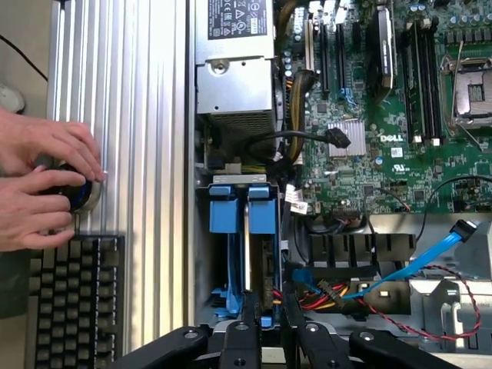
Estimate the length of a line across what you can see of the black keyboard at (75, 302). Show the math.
Actual size ≈ 12.5 cm
Endpoints: (28, 301), (122, 304)
Size in the image = √((122 − 28)² + (304 − 301)²) = 94 px
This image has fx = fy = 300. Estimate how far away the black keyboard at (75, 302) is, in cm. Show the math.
Depth = focal length × actual size ÷ size in the image = 300 × 12.5 ÷ 94 = 39.9 cm
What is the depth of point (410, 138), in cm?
36.6
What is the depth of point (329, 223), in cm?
37.2
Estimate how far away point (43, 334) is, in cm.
39.1
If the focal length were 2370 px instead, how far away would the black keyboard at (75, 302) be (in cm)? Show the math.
Depth = focal length × actual size ÷ size in the image = 2370 × 12.5 ÷ 94 = 315.2 cm
